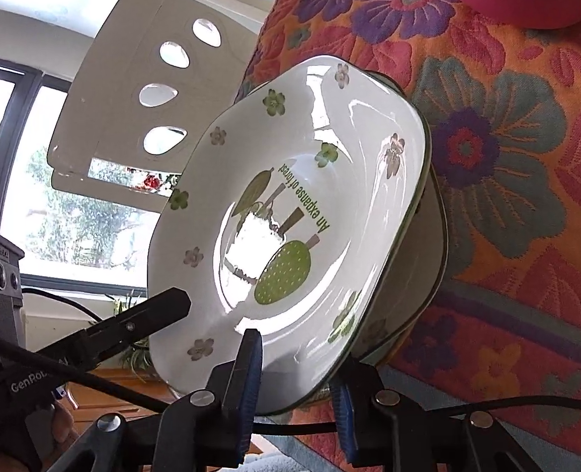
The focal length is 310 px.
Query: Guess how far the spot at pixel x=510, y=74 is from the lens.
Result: about 12.4 cm
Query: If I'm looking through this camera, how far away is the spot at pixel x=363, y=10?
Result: about 20.1 cm
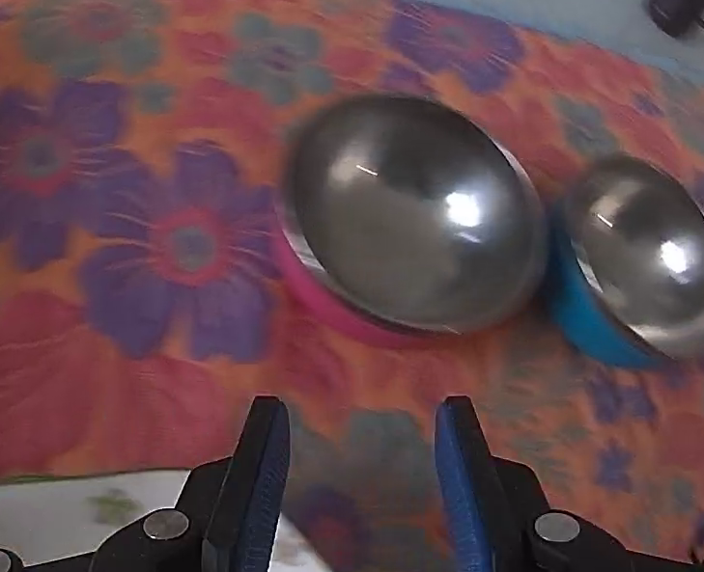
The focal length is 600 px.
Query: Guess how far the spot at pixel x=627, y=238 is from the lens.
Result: about 30.6 cm
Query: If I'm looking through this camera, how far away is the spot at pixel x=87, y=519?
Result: about 17.8 cm
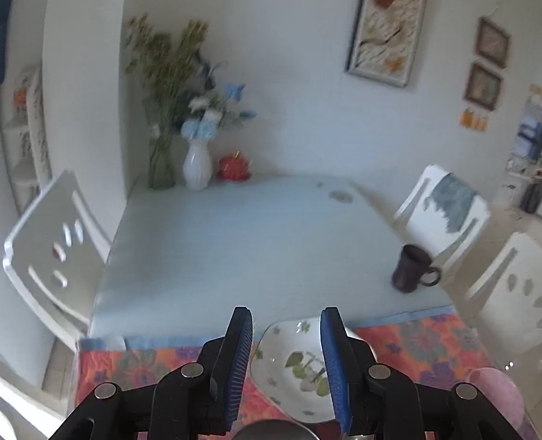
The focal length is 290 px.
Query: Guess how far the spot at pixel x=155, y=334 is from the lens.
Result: about 43.3 cm
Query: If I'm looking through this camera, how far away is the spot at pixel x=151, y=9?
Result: about 62.8 cm
